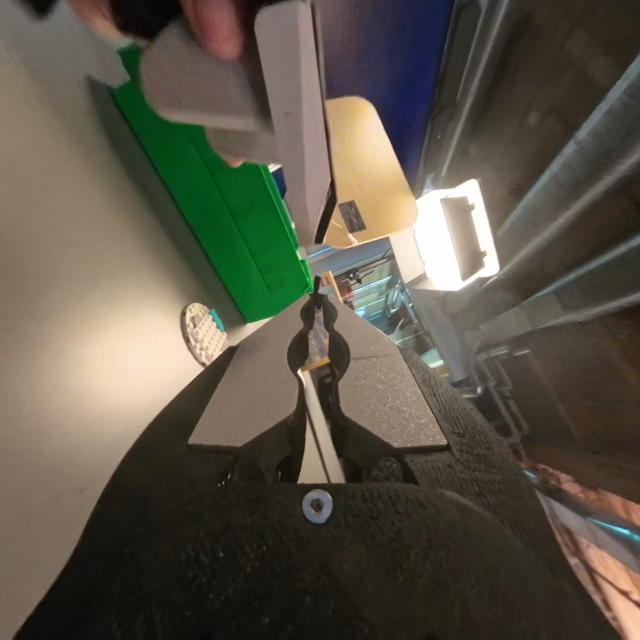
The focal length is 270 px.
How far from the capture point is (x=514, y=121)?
262.4 cm

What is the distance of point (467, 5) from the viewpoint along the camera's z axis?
3.795ft

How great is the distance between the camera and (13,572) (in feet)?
0.268

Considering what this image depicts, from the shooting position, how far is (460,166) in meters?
3.466

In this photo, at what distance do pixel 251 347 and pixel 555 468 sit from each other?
5.149 metres

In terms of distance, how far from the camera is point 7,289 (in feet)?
0.353

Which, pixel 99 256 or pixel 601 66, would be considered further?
pixel 601 66

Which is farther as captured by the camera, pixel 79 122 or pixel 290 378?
pixel 79 122

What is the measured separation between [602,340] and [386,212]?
320.6 centimetres

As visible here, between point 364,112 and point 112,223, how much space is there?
644 mm

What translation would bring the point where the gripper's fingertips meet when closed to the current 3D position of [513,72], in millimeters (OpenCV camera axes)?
(1762, -2236, 2287)

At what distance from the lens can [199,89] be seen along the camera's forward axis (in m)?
0.088

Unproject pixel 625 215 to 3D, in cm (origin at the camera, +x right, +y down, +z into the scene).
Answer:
(252.6, -86.8, 222.2)

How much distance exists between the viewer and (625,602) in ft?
11.800

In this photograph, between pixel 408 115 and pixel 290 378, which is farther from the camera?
pixel 408 115

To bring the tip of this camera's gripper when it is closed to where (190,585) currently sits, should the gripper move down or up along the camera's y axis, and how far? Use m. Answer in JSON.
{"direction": "down", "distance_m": 0.054}

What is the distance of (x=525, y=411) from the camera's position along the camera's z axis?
424.5cm

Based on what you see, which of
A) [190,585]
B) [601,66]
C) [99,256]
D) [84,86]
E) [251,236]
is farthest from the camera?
[601,66]

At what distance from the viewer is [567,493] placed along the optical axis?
346.7 centimetres

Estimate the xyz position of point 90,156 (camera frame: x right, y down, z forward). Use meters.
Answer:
(-0.159, -0.113, 0.186)

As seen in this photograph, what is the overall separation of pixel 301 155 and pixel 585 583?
276.72 inches

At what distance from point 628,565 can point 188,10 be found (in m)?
4.583

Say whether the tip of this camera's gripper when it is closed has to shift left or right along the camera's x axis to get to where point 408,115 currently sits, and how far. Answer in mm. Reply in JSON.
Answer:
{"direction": "right", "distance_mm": 537}

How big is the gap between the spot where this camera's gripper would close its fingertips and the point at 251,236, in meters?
0.194

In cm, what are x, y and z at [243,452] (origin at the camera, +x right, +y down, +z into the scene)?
(-1.8, 3.1, 6.3)

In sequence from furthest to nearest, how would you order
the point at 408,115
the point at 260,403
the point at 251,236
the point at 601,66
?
the point at 601,66, the point at 408,115, the point at 251,236, the point at 260,403

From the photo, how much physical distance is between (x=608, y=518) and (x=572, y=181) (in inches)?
133.66
